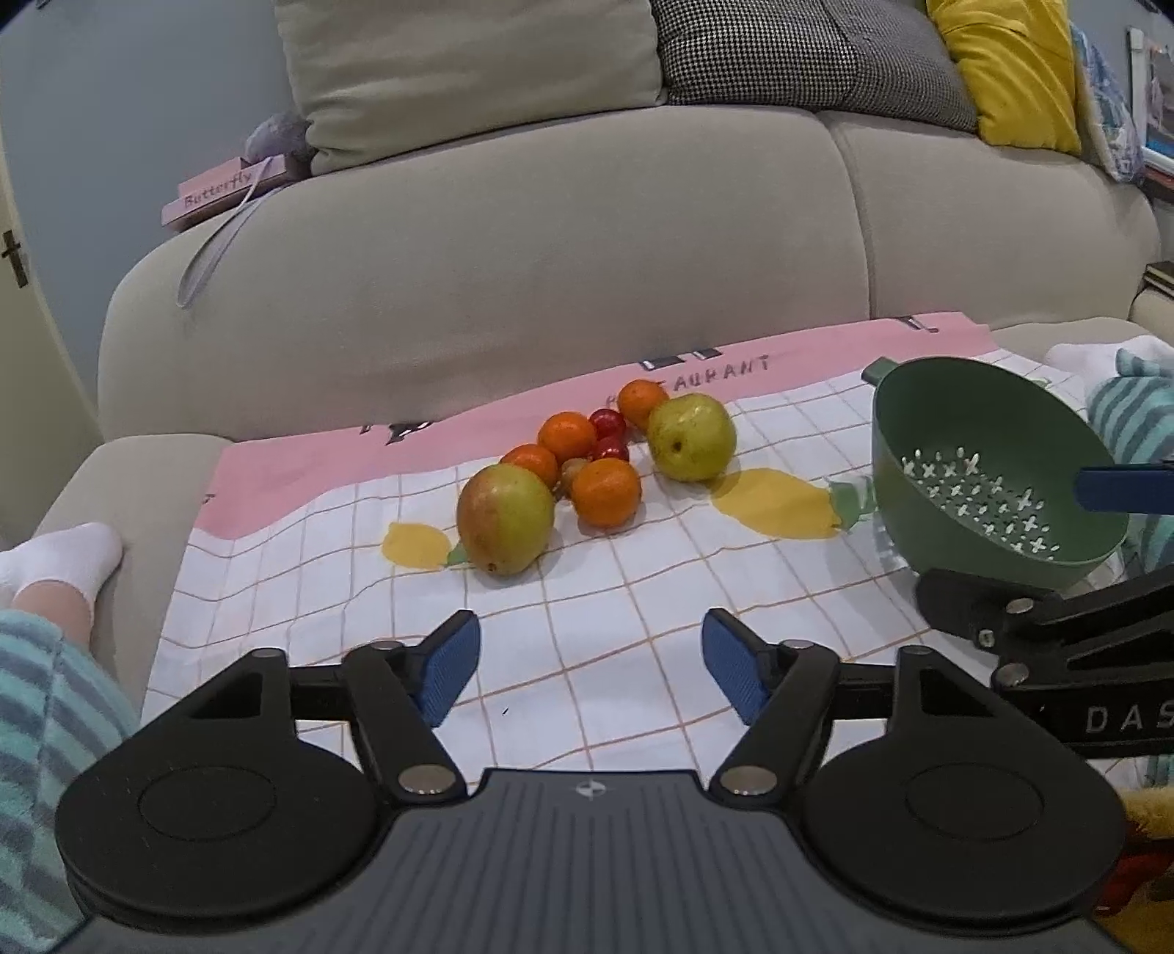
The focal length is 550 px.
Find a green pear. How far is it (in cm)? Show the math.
Location: (690, 428)
Opposite edges: (681, 395), (703, 481)
Apparent size = sqrt((703 - 681)^2 + (481 - 395)^2) = 89 px
Actual size ≈ 6.0 cm
Distance from the camera = focal length * actual size / apparent size = 550 * 6.0 / 89 = 37.1 cm
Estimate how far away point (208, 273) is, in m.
0.457
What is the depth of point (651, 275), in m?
0.525
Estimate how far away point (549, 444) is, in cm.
40.3
